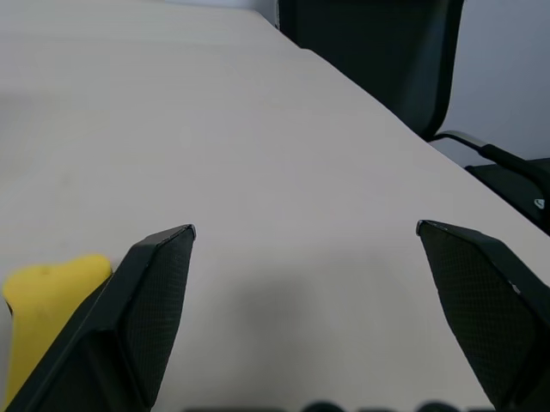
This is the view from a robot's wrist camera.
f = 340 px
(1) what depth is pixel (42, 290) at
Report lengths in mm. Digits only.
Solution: 117
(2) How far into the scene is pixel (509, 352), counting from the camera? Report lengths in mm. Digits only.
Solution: 65
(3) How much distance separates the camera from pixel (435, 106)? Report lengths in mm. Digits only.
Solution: 833
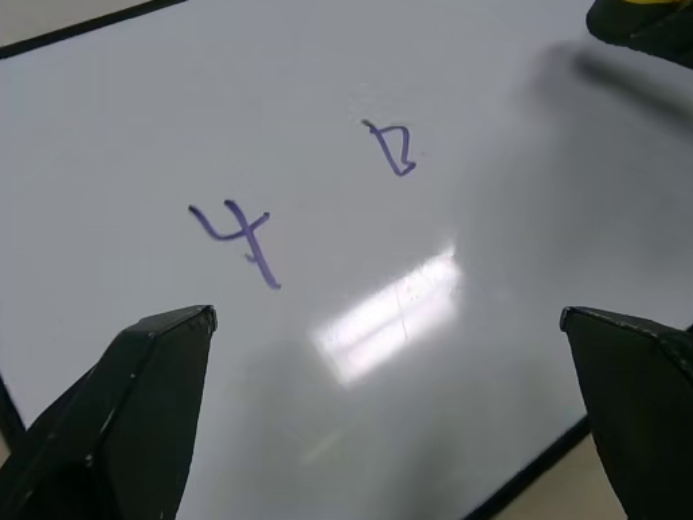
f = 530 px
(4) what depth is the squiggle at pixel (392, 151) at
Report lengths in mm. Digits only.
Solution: 176
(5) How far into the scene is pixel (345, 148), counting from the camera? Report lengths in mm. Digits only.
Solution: 172
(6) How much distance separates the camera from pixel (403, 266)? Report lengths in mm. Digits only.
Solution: 158
